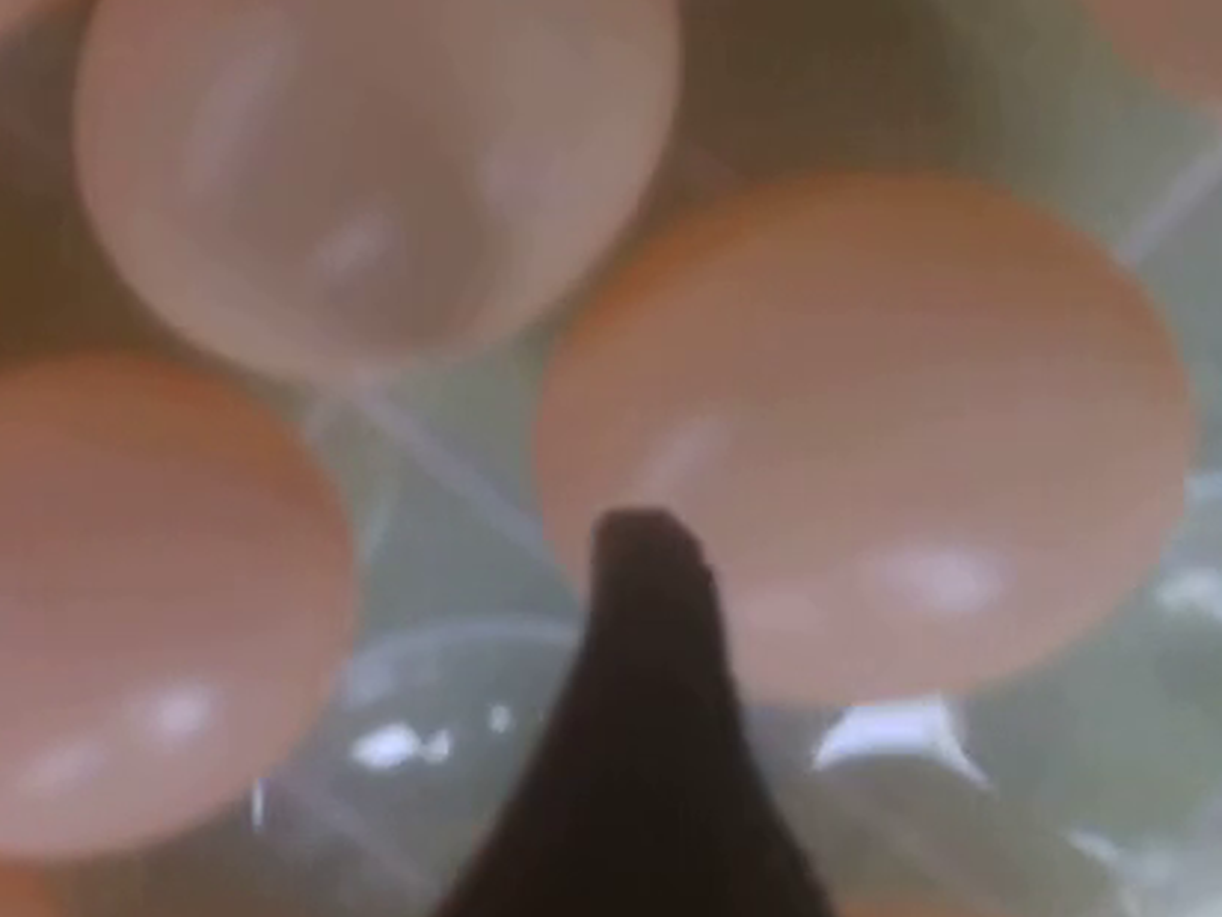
(1) Across, is the egg bigger than 3cm?
Solution: yes
(2) What depth does the camera see the egg at? A rough figure will do. Reply in plain English.
Solution: Close to 14cm.
